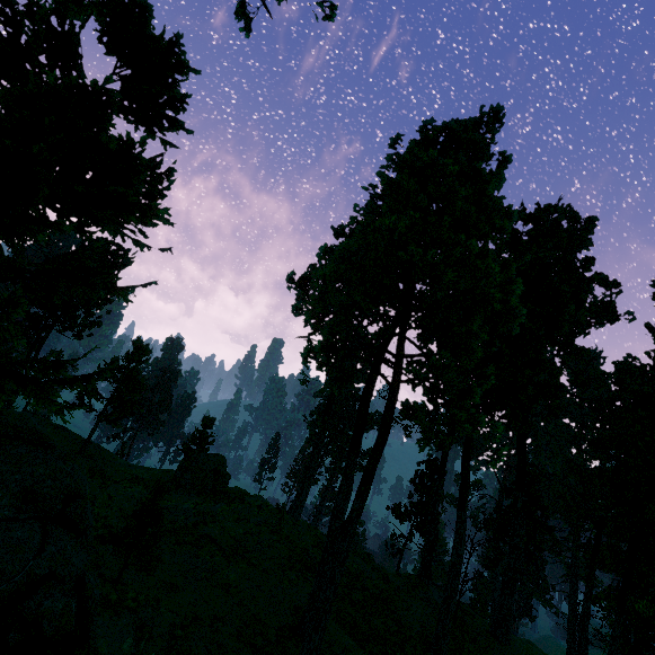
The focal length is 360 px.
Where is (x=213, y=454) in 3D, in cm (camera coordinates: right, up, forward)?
(-1079, -1197, 3490)

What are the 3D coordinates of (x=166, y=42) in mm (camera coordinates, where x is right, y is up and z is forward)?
(-4463, 7918, 9763)

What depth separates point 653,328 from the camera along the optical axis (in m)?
30.6

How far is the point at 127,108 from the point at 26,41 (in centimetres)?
247

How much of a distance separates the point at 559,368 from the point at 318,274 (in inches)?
751

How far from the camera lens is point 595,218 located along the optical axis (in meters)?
39.7

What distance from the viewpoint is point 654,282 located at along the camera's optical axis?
34.8 metres

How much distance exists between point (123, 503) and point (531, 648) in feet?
112

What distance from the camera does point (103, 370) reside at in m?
9.53

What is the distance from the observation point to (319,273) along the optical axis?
14176mm

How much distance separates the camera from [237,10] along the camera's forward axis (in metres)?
25.1

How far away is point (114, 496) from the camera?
27.3m

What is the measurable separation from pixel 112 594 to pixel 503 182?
26.5m

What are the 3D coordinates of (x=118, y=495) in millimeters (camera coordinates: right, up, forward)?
(-15547, -12438, 27681)

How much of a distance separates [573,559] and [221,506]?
75.6 meters

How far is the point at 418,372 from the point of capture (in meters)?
13.0

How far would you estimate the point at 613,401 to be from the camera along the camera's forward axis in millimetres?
46116

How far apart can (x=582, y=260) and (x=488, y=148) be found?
76.9 feet
